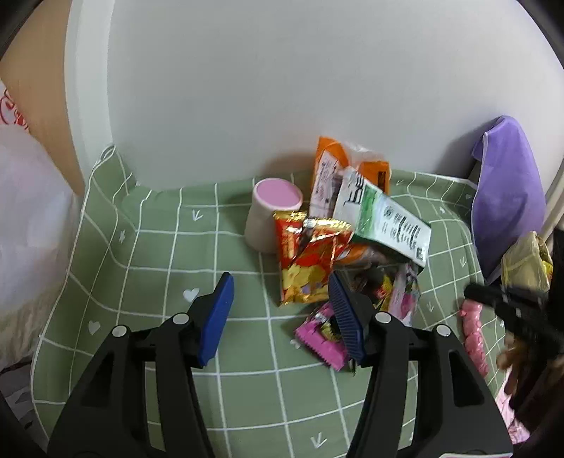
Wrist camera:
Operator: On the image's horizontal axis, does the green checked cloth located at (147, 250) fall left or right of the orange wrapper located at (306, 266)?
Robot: left
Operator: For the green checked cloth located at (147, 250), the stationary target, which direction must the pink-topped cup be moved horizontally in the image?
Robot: left
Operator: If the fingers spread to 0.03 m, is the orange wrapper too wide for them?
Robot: yes
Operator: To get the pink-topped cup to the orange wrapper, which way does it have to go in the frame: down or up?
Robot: down
